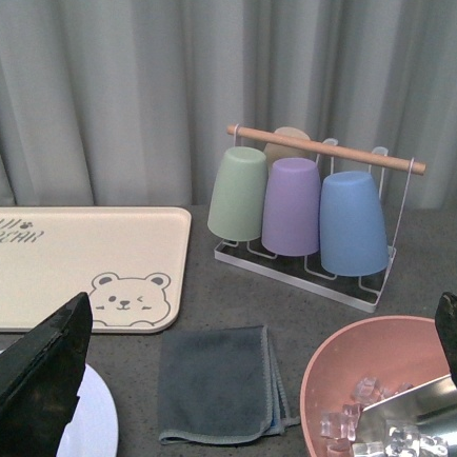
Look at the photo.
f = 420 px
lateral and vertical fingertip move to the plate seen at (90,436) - 12.1 cm left, 28.0 cm down
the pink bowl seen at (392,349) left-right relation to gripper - Right
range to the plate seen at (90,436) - 35.9 cm
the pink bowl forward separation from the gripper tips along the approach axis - 18.8 cm
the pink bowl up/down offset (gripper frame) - 22.9 cm down
